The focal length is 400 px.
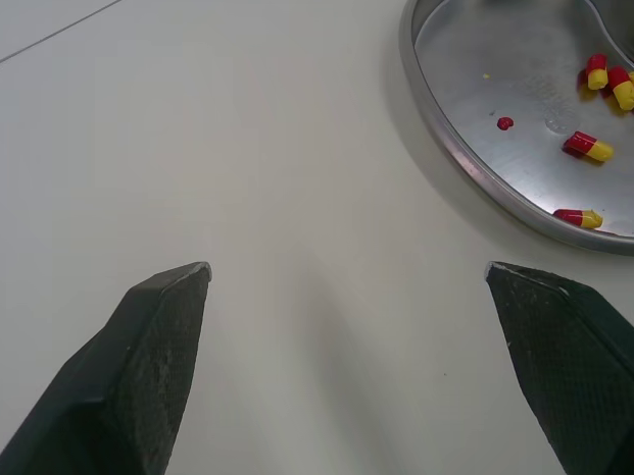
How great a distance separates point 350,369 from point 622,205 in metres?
0.140

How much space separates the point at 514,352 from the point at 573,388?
2.0cm

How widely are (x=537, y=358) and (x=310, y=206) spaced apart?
5.16 inches

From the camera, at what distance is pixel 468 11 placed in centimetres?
21.7

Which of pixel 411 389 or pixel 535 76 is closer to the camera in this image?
pixel 411 389

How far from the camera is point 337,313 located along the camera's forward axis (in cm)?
17.4

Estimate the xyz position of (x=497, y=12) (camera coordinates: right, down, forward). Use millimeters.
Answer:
(99, -123, 214)

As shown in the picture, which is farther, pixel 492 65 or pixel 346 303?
pixel 492 65

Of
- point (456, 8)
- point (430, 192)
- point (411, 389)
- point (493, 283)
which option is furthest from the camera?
point (456, 8)

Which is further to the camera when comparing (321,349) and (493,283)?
(321,349)

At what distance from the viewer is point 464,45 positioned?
8.40 inches

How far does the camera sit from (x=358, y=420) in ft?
0.514

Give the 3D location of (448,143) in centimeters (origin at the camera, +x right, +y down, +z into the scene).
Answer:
(5.7, -4.1, 17.2)

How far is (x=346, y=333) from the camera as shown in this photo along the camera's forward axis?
17.0 cm

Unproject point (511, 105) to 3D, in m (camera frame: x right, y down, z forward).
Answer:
(0.099, -0.067, 0.199)

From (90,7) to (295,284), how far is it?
224 mm

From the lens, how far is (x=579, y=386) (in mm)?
66

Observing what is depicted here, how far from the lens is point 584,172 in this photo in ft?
0.598

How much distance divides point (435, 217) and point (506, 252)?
0.110 ft

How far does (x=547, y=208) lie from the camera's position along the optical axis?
0.175 m

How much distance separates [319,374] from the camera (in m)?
0.166

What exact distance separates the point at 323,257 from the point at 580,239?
10.3 centimetres

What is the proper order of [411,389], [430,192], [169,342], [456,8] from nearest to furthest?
[169,342] → [411,389] → [430,192] → [456,8]
